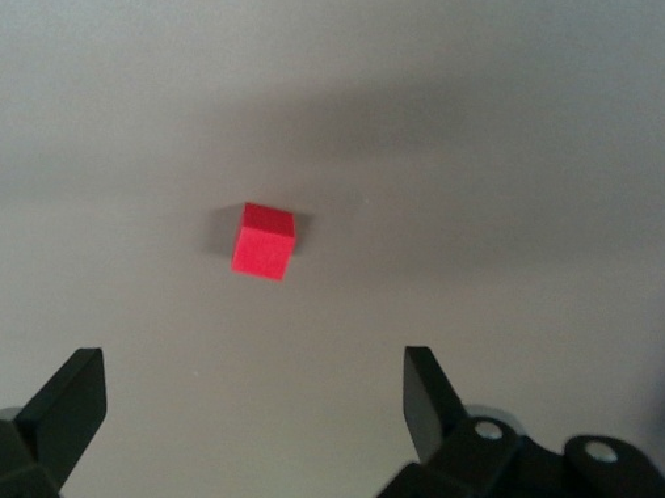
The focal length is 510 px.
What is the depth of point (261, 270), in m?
0.335
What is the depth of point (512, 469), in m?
0.096
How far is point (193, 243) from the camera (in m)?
0.363
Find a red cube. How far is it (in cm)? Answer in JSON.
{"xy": [264, 248], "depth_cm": 32.9}
